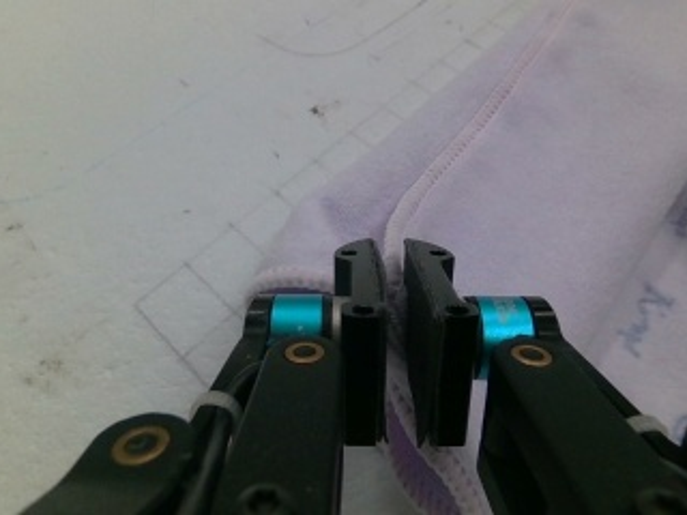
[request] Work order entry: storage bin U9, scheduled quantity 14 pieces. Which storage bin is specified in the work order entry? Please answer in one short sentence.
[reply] The specified storage bin is U9.
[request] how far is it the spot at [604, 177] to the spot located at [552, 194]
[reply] Approximately 0.022 metres.
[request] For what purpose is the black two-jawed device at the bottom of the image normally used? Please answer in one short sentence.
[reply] It is normally used to grasp and hold objects.
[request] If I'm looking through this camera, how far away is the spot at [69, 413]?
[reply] Approximately 0.123 metres.
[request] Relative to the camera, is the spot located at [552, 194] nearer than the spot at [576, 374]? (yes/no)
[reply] No.
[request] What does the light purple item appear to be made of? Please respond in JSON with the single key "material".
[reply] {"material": "fabric"}
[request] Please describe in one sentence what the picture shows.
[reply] The picture shows a black gripper with bright blue cylindrical parts positioned at the edge of a pale purple, stitched piece of fabric on a whitish surface marked with grid lines.
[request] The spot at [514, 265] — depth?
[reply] Approximately 0.138 metres.
